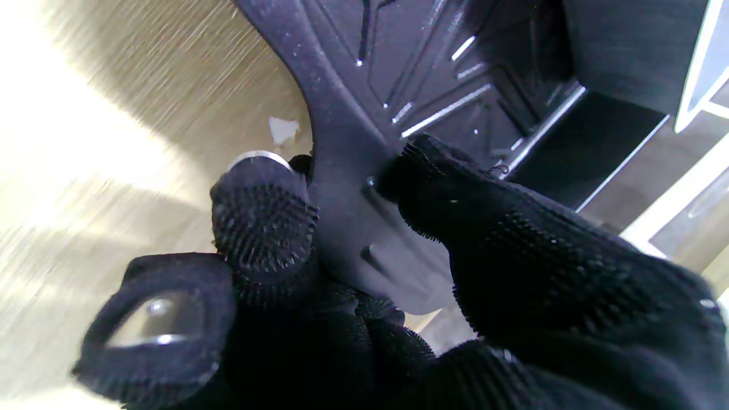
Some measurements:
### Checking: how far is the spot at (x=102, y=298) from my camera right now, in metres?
approx. 0.129 meters

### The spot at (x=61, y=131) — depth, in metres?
approx. 0.090 meters

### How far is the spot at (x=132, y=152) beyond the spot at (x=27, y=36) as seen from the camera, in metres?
approx. 0.029 meters

